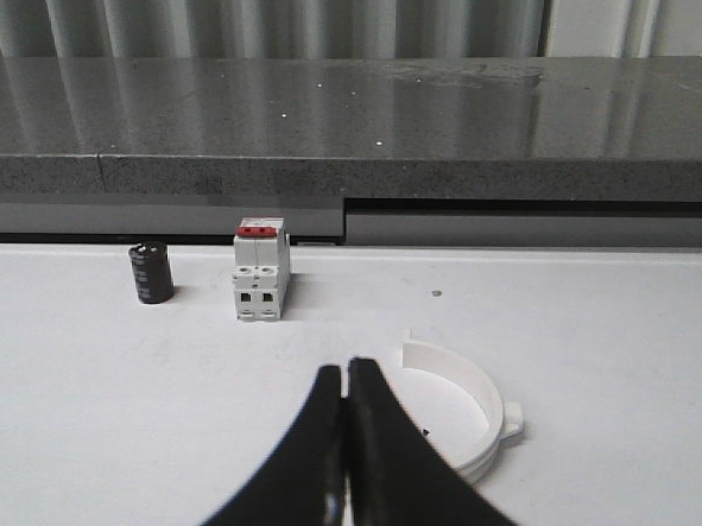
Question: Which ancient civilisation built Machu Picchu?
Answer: The Inca

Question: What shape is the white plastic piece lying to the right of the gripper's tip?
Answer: It is curved like part of a ring.

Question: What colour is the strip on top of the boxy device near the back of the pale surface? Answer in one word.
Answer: Red

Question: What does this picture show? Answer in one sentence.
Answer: A dark gripper reaches over a pale surface holding a small dark cylinder, a boxy device and a curved white plastic piece, with a dark stone-like slab behind them.

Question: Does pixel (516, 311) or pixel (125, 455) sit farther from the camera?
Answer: pixel (516, 311)

